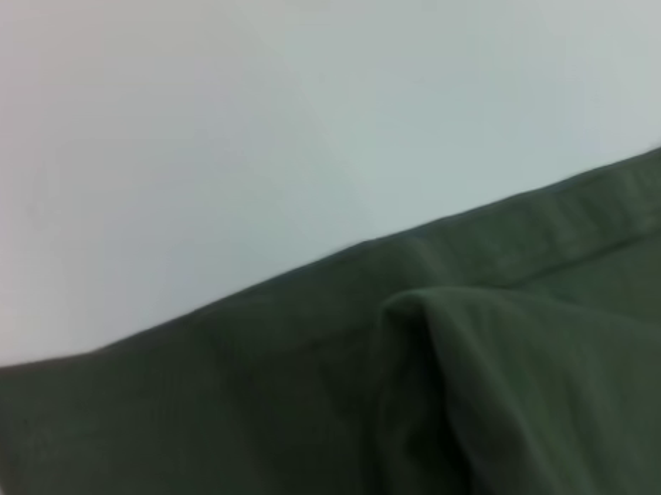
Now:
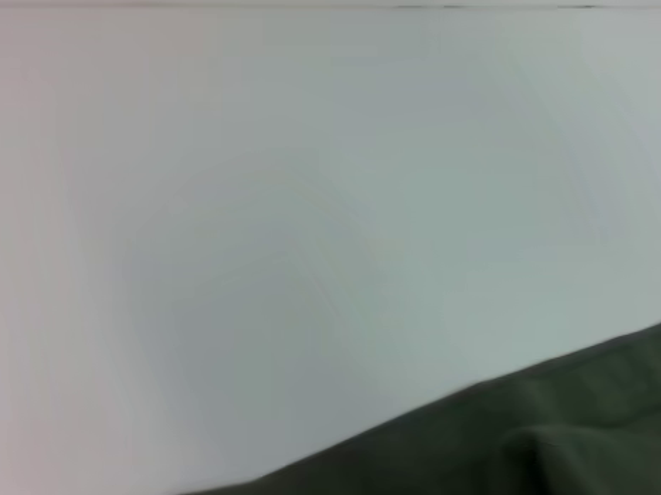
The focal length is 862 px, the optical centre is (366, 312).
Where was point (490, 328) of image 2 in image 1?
[377, 180]
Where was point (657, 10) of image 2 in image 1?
out of view
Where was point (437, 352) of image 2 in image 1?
[315, 206]
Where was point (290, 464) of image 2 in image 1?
[132, 333]
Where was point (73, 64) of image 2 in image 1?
out of view
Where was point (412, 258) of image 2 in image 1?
[288, 97]
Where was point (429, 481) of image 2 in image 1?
[301, 351]
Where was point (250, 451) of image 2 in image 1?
[82, 318]
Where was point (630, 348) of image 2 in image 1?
[531, 205]
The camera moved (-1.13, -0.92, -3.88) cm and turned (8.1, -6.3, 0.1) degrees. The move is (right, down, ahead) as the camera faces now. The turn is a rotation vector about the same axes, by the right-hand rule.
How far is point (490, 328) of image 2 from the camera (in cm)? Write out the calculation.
Same point in image 1: (377, 180)
Lens distortion: small
Without the rotation = (377, 180) rotated by (-8.1, 6.3, -0.1) degrees = (472, 302)
Disparity in y = 302 - 328 = -26 px
Pixels from centre = 302 - 312 = -10 px
Depth = (focal length · move down - pixels from centre · move ahead) / disparity = (862 · (-0.92) - (-10) · (-3.88)) / (-26) = (-793.04 - 38.8) / (-26) = -831.84 / (-26) = 32.0 cm
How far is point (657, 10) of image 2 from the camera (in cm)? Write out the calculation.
Same point in image 1: out of view, so can't triangulate
Depth ≈ 57.9 cm
